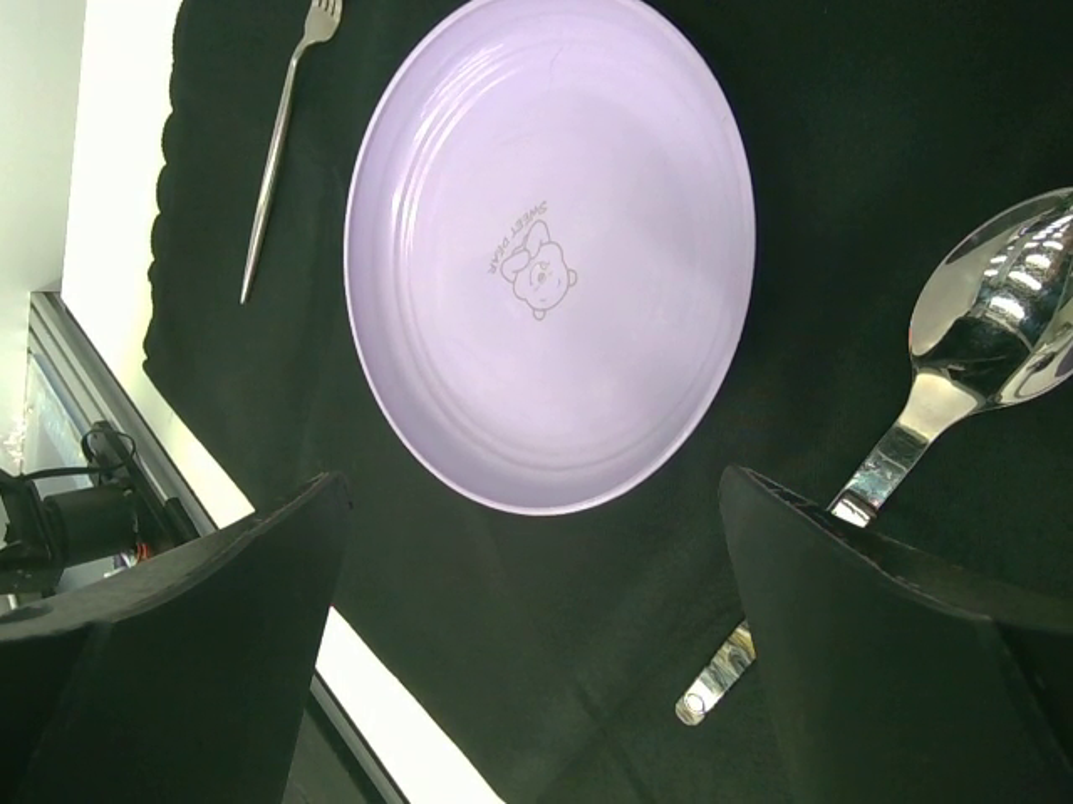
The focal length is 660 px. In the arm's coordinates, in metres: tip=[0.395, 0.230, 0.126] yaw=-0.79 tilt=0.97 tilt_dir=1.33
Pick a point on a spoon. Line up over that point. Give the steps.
Spoon: pixel (993, 314)
Spot straight below the gripper: (730, 429)
Gap right in the image ~ 0.080 m
Gap up in the image ~ 0.041 m
Image right, in the arm's axes = (cos(yaw), sin(yaw)) = (cos(-0.79), sin(-0.79)) = (0.704, -0.710)
Image up, in the arm's axes = (-sin(yaw), cos(yaw)) = (0.710, 0.704)
Move = gap right * image right + gap up * image up = 0.080 * (0.704, -0.710) + 0.041 * (0.710, 0.704) = (0.085, -0.028) m
Target = tip + move = (0.395, 0.230) + (0.085, -0.028) = (0.480, 0.202) m
Length of the move = sqrt(0.085**2 + (-0.028)**2) = 0.089 m
Lined up to begin with (within 0.02 m)? 0.089 >= 0.02, so no
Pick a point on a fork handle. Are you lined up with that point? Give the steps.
Fork handle: pixel (292, 67)
Spot straight below the gripper: (730, 429)
Gap right in the image ~ -0.265 m
Gap up in the image ~ 0.193 m
Image right, in the arm's axes = (cos(yaw), sin(yaw)) = (cos(-0.79), sin(-0.79)) = (0.704, -0.710)
Image up, in the arm's axes = (-sin(yaw), cos(yaw)) = (0.710, 0.704)
Move = gap right * image right + gap up * image up = -0.265 * (0.704, -0.710) + 0.193 * (0.710, 0.704) = (-0.050, 0.324) m
Target = tip + move = (0.395, 0.230) + (-0.050, 0.324) = (0.345, 0.554) m
Length of the move = sqrt((-0.050)**2 + 0.324**2) = 0.328 m
Lined up (within 0.02 m)? 0.328 >= 0.02, so no
